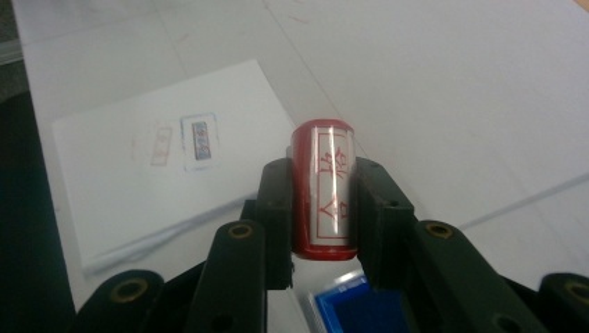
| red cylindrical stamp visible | Yes |
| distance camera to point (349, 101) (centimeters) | 23.6 |
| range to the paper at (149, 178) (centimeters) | 19.0 |
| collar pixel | Not in frame |
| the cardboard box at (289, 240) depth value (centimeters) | Not in this picture |
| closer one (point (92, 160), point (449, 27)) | point (92, 160) |
